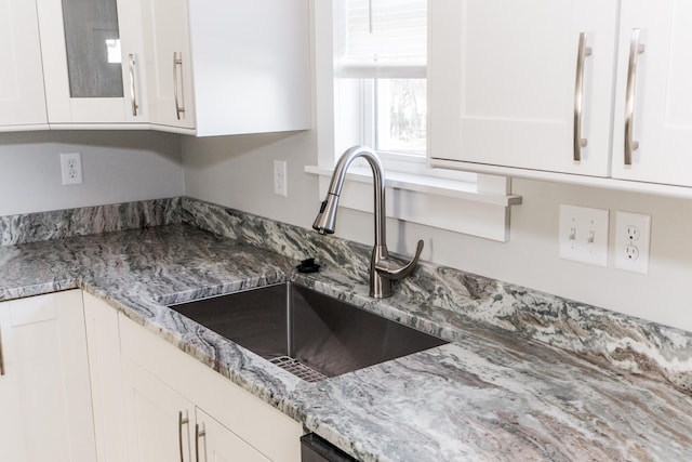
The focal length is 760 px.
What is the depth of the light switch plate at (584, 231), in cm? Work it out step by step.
Opposite edges: (584, 207), (584, 263)
Physical size ≈ 11.0 cm
Size in pixels = 263 − 207 = 56 px
Distance = focal length × physical size / size in pixels = 760 × 11.0 / 56 = 149.3 cm
